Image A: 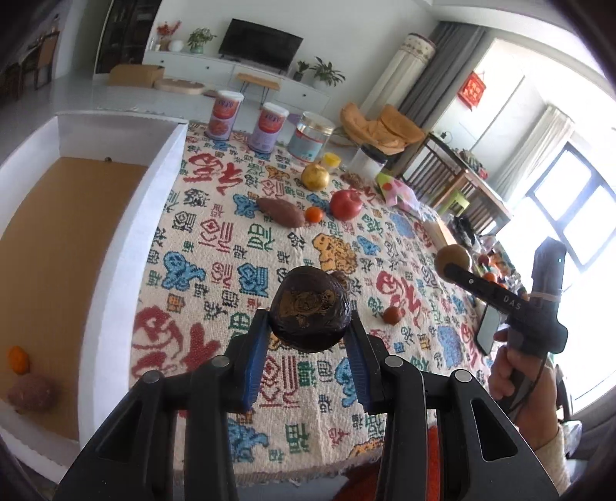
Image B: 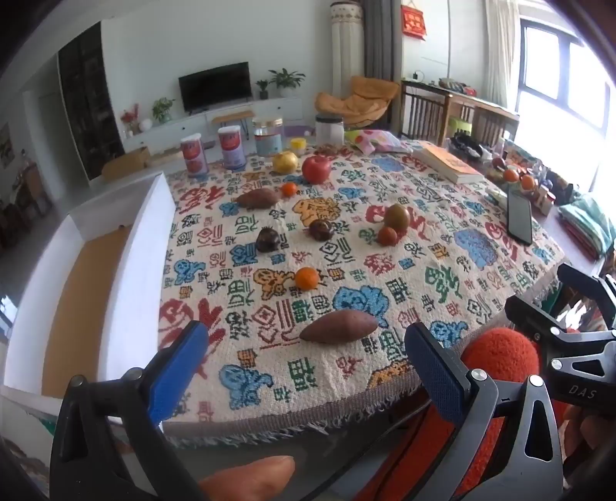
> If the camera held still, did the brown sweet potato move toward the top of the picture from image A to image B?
no
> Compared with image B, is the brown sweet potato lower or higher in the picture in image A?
higher
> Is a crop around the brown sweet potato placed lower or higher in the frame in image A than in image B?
higher
